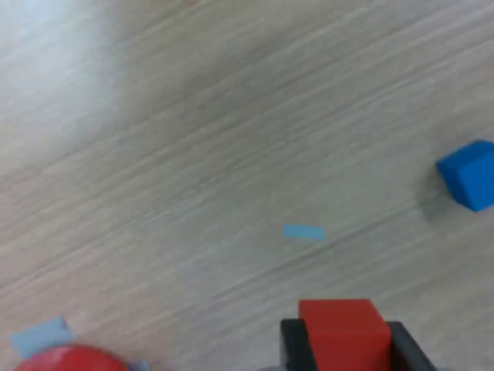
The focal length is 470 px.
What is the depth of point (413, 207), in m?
0.260
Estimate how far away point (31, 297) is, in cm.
26.4
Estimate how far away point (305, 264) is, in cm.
26.5
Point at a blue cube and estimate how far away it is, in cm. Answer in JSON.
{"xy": [467, 170], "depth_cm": 22.9}
